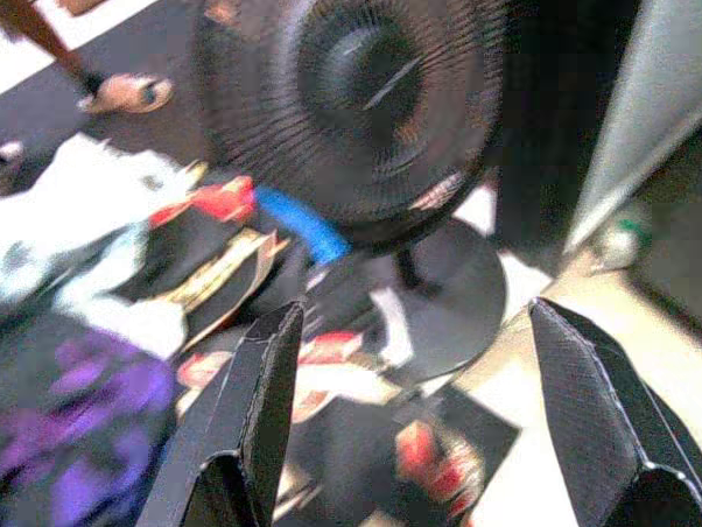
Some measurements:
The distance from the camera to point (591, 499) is 3.1 in.
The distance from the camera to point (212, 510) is 2.7 in.
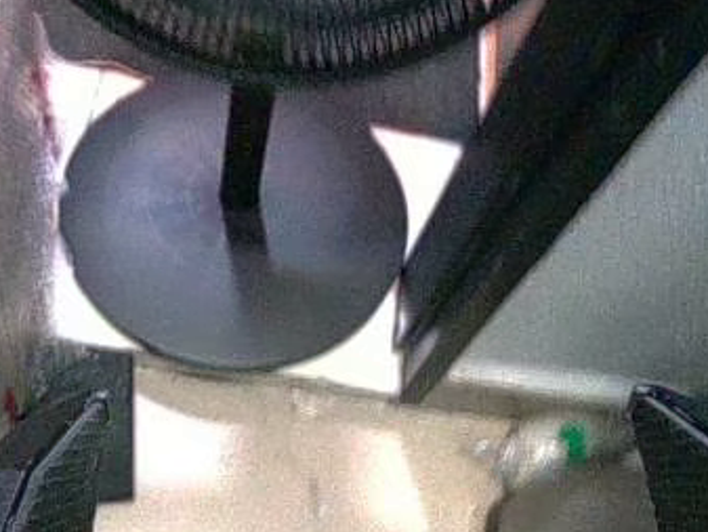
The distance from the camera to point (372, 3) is 19.7 in.
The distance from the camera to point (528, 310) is 24.6 in.
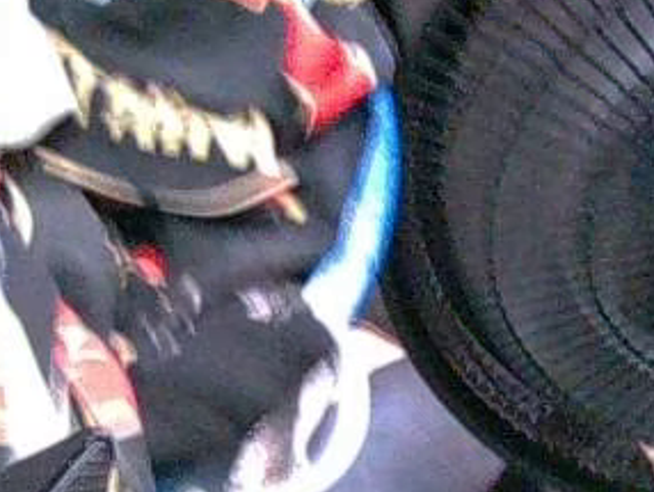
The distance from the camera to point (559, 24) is 14.6 in.
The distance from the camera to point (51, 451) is 3.9 in.
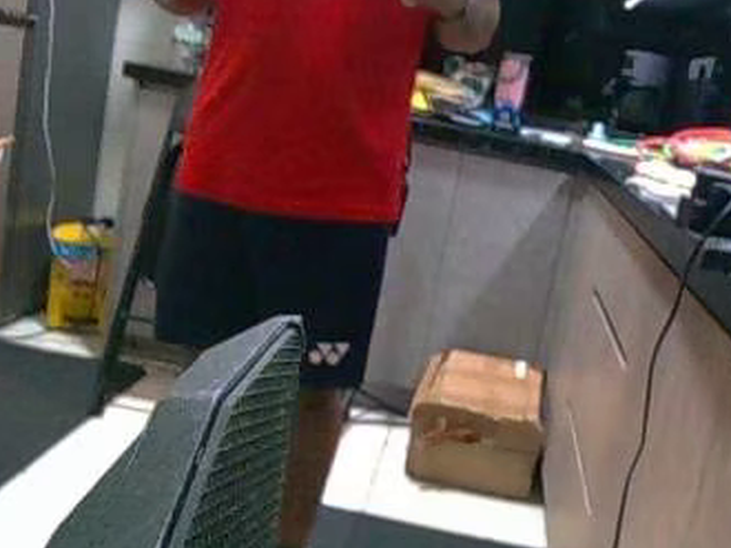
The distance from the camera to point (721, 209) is 34.2 in.
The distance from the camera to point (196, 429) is 3.4 in.
